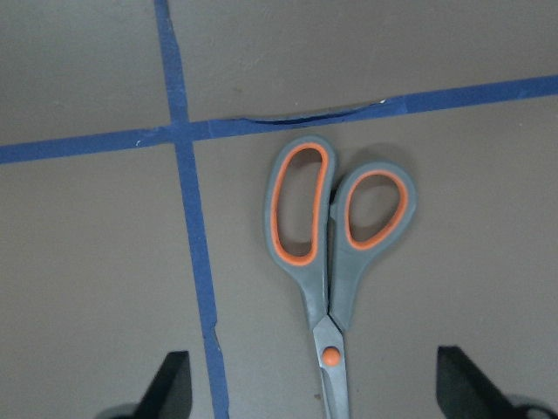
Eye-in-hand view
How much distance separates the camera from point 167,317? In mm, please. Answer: 232 millimeters
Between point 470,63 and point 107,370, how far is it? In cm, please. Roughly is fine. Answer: 26 centimeters
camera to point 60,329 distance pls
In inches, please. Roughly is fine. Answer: 9 inches
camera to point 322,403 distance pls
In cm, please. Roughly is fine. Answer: 24 centimeters
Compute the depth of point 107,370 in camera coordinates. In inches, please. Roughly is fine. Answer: 9 inches
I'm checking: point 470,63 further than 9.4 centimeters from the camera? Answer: Yes
